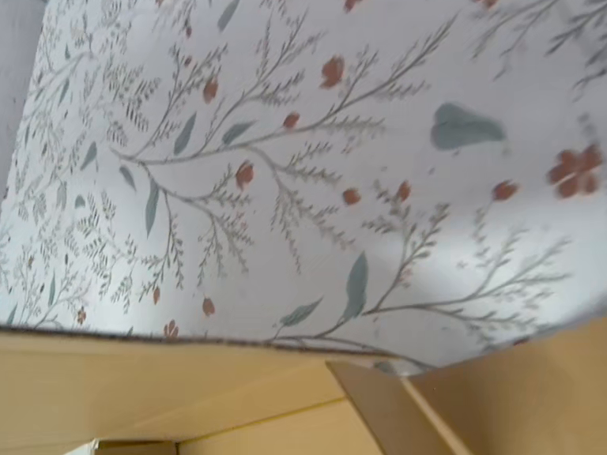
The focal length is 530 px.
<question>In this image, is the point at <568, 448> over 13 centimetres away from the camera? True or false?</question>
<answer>True.</answer>
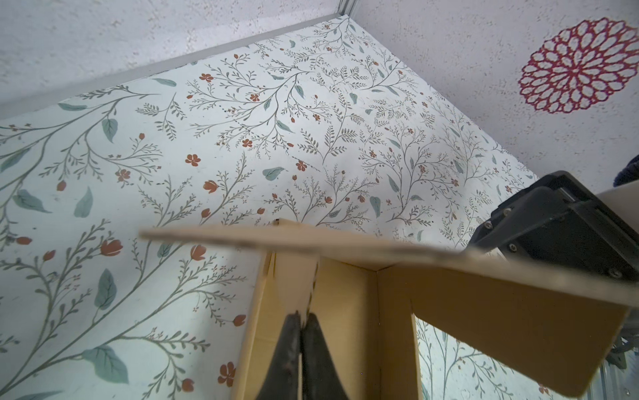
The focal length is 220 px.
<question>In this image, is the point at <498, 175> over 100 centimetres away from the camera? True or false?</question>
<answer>False.</answer>
